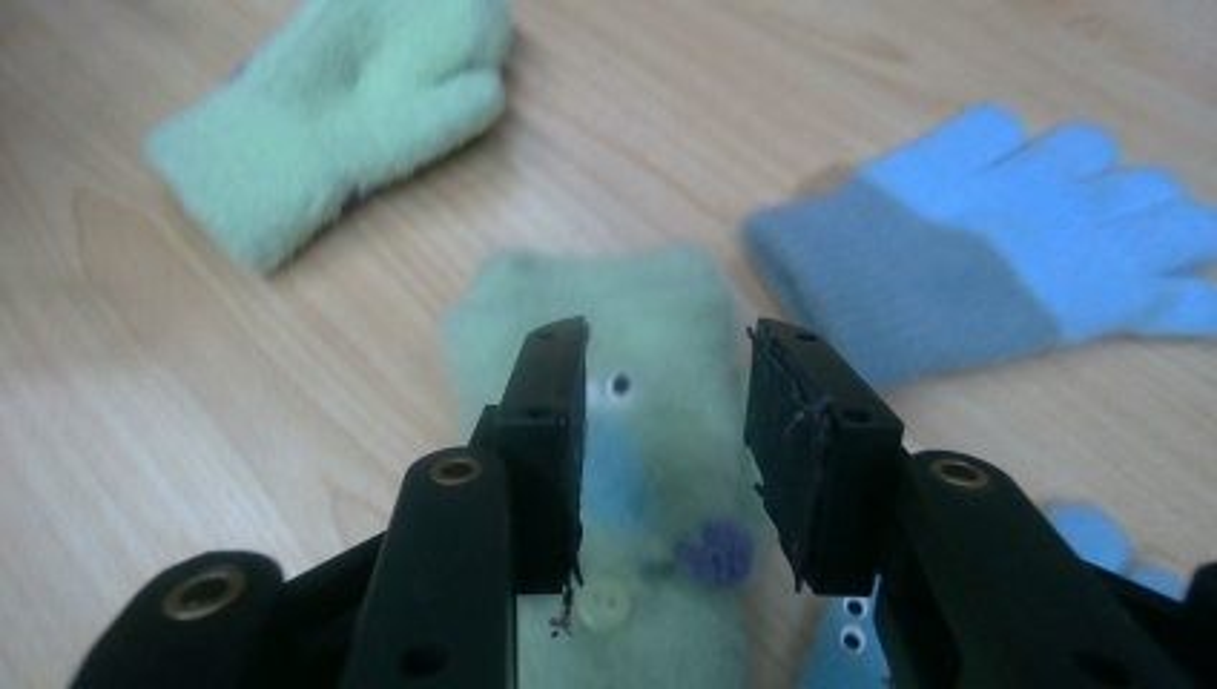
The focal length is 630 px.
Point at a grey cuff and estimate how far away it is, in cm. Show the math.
Position in the image: (991, 259)
Opposite edges: (794, 202), (989, 363)
Size in the image = sqrt((989 - 794)**2 + (363 - 202)**2) = 253 px
True size ~ 6.4 cm
Distance = focal length * true size / size in the image = 630 * 6.4 / 253 = 15.9 cm
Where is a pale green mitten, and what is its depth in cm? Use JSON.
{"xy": [337, 122], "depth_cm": 17.4}
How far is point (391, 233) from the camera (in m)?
0.183
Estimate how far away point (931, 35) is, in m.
0.218
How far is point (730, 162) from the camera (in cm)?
19.4
